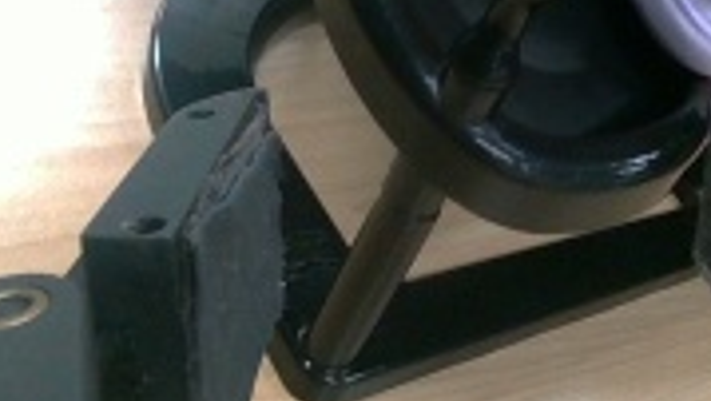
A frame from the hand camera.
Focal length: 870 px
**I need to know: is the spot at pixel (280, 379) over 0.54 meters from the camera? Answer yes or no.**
No

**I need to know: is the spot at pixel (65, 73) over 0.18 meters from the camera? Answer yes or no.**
Yes

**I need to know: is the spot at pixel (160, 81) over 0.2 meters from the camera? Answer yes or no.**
Yes

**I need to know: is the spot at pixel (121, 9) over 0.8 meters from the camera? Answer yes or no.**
No

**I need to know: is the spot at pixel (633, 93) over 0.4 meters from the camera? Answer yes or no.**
No

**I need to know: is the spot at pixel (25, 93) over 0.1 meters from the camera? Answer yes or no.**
Yes

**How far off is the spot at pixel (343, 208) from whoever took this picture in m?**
0.315

